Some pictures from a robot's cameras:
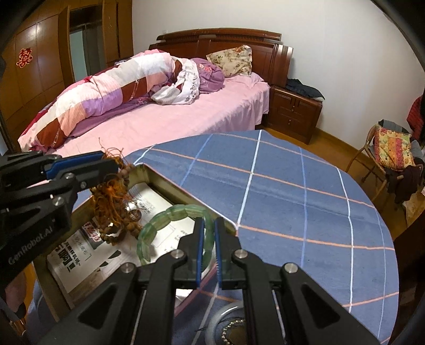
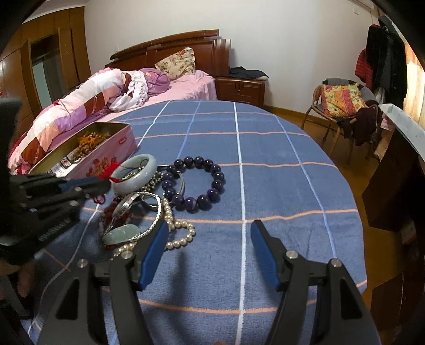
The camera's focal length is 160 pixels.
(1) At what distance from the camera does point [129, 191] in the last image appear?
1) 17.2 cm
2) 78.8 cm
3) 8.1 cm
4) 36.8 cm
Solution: 1)
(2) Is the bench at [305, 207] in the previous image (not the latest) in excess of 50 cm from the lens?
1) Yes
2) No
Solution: 2)
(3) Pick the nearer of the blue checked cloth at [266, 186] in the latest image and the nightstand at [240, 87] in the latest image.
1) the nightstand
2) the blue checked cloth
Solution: 2)
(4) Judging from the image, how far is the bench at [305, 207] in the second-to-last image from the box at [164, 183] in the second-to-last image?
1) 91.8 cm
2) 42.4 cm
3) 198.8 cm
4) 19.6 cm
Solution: 4)
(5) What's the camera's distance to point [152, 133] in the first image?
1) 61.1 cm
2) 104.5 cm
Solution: 1)
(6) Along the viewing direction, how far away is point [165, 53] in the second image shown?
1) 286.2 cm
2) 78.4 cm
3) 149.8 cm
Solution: 3)
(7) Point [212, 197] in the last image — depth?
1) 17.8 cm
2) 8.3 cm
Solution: 1)
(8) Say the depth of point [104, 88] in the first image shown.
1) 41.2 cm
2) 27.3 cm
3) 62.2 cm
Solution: 3)
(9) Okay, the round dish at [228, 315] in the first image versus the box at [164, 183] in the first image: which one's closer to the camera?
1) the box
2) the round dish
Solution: 2)
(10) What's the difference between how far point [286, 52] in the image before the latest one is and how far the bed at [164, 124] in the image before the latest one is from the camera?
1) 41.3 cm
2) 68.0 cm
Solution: 1)
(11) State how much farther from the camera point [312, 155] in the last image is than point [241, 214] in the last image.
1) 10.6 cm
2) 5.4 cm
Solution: 2)
